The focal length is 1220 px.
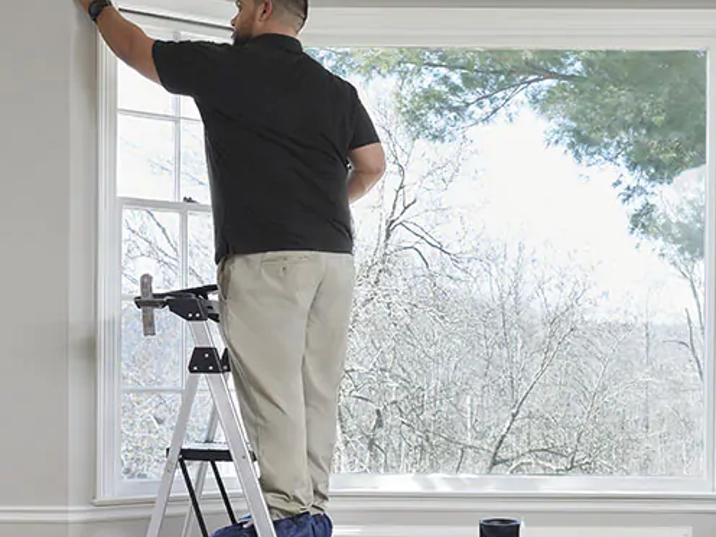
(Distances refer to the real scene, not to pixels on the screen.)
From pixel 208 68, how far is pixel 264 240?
20.3 inches

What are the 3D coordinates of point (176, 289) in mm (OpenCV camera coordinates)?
(-616, 71, 4271)

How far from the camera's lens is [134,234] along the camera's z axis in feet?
13.8

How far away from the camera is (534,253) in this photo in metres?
4.50

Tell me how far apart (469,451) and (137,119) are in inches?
66.0

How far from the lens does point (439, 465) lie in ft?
14.8

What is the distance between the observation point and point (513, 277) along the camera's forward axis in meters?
4.50

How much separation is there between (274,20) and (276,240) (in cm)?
66

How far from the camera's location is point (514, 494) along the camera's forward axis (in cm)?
429

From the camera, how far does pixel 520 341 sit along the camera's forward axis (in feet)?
14.7

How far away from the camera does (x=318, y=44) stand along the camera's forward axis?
14.7 ft

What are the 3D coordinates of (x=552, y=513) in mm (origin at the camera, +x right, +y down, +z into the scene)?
(686, 867, 4279)

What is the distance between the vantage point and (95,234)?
4071mm

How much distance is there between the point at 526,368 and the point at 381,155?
3.95ft

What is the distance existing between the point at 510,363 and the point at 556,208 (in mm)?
601

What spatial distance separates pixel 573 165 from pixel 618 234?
309mm

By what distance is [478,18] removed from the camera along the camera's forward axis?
14.4 feet

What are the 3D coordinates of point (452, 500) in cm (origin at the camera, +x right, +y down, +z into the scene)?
(34, 82, 432)
